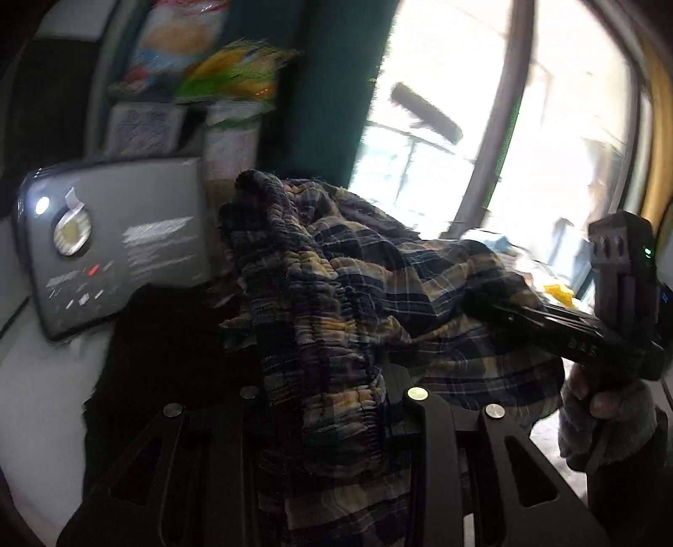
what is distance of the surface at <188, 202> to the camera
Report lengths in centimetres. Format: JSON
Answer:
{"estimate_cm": 26.8}
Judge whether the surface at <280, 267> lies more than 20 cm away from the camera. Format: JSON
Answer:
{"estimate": false}
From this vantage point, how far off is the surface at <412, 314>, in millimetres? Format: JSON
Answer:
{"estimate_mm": 125}
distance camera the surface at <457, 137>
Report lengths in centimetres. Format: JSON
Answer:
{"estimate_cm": 36.6}
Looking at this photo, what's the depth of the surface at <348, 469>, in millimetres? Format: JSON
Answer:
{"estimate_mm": 64}
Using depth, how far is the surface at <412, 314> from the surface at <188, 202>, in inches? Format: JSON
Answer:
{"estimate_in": 11.1}
